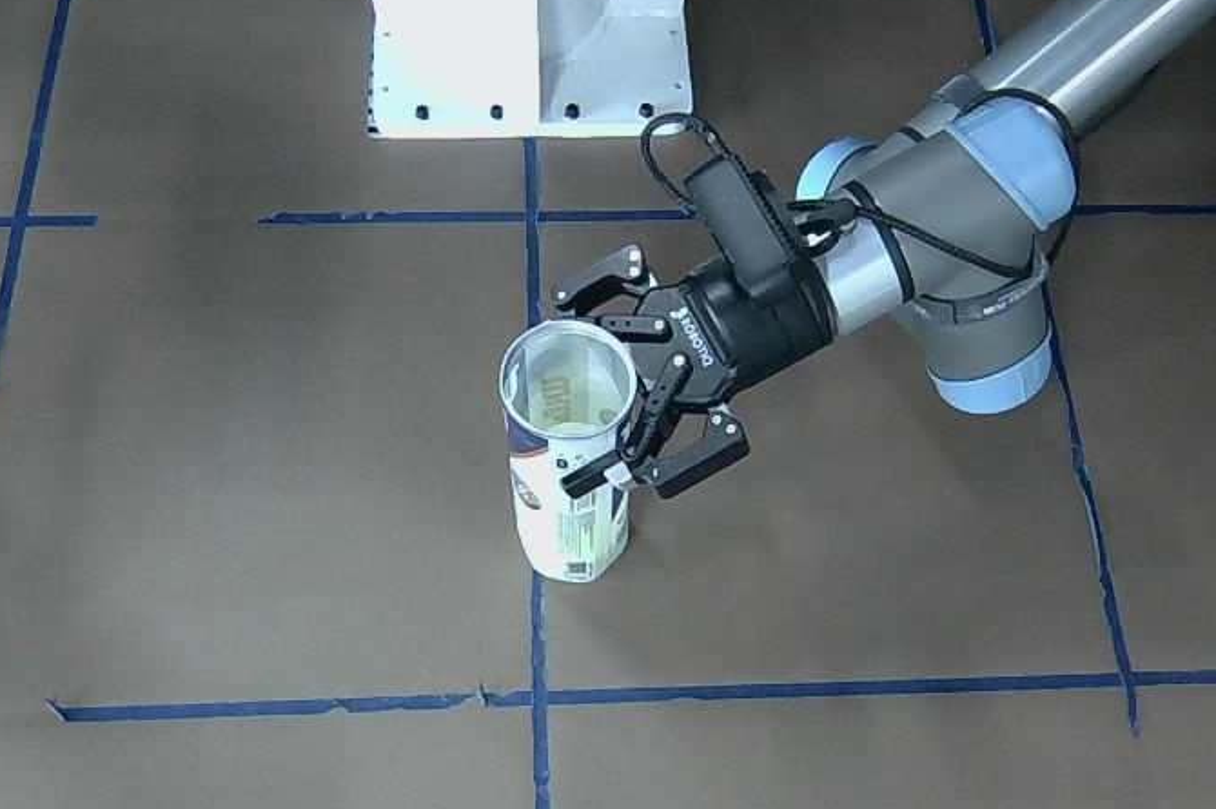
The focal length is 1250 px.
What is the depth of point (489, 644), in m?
0.846
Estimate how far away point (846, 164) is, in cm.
85.0
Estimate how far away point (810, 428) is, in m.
0.929
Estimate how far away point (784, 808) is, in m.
0.815
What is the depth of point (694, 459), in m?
0.688
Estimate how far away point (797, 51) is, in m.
1.077
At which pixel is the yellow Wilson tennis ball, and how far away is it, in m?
(559, 392), 0.759 m
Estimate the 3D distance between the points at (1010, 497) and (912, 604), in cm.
11.7
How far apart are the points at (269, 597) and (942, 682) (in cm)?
46.1
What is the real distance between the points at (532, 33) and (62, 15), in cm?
41.6
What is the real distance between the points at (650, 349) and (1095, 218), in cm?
50.6
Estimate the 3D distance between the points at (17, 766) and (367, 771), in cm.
22.3
